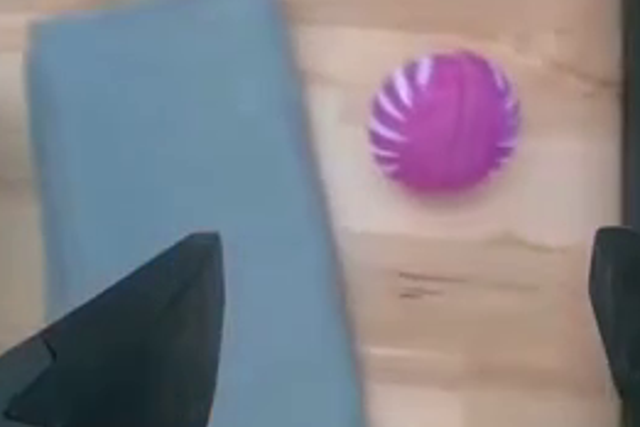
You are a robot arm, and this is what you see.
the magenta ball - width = 5.3 cm.
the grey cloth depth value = 31.2 cm.
